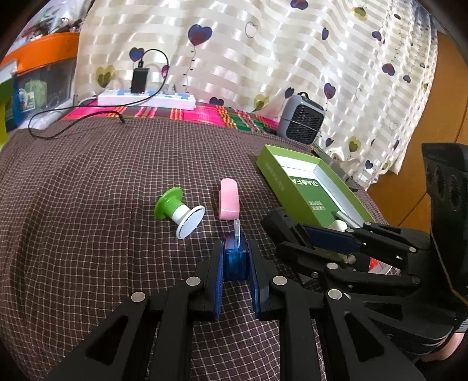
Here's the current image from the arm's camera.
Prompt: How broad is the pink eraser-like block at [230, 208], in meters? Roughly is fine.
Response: Around 0.02 meters.

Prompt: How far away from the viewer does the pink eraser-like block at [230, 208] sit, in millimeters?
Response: Around 167 millimeters.

